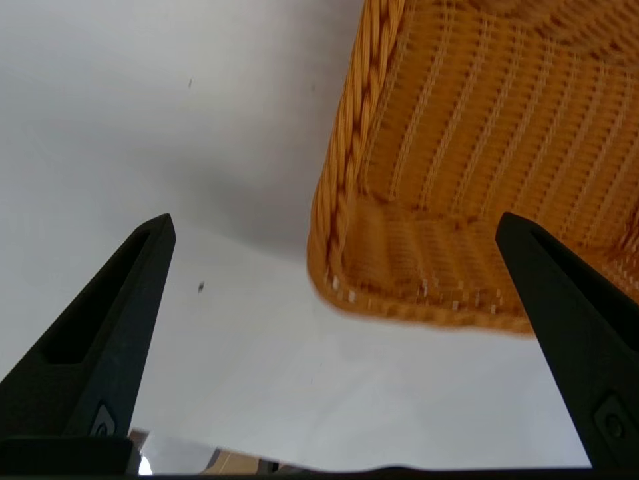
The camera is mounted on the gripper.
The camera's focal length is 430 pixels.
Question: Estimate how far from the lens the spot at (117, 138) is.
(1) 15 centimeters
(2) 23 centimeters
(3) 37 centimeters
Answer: (2)

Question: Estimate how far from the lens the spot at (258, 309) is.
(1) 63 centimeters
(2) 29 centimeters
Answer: (2)

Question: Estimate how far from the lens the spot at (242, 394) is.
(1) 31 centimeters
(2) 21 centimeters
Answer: (1)

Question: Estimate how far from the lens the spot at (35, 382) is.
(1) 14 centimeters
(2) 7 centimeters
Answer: (2)

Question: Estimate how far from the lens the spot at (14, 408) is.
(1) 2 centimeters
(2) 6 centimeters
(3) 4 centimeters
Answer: (2)

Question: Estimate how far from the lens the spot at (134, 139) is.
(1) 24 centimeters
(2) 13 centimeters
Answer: (1)

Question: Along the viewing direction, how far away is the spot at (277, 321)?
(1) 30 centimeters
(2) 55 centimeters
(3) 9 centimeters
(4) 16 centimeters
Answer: (1)

